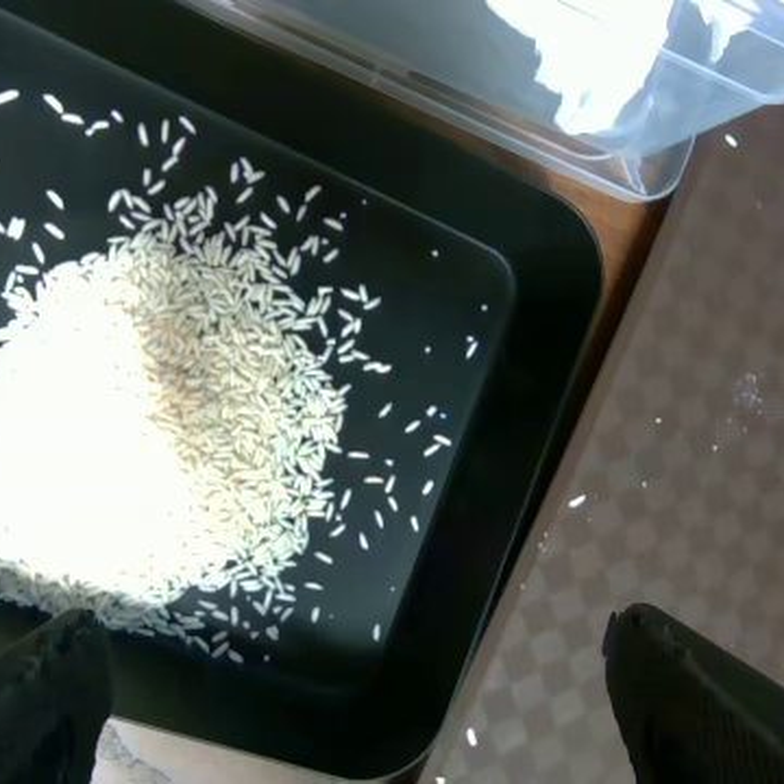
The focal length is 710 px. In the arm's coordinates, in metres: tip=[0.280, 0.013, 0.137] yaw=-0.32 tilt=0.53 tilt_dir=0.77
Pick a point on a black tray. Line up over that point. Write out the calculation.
Black tray: at (336, 708)
Spot straight below the gripper: (234, 499)
Offset right in the image ≈ 0.035 m
Offset up in the image ≈ -0.072 m
Image right, in the arm's axes = (cos(yaw), sin(yaw)) = (cos(-0.32), sin(-0.32)) = (0.949, -0.315)
Image up, in the arm's axes = (-sin(yaw), cos(yaw)) = (0.315, 0.949)
Move = offset right × image right + offset up × image up = 0.035 × (0.949, -0.315) + (-0.072) × (0.315, 0.949) = (0.011, -0.079) m
Goal = tip + move = (0.280, 0.013) + (0.011, -0.079) = (0.291, -0.066) m
Length of the move = √(0.011² + (-0.079)²) = 0.080 m
Lined up before the move (within 0.02 m)? 0.080 ≥ 0.02, so no
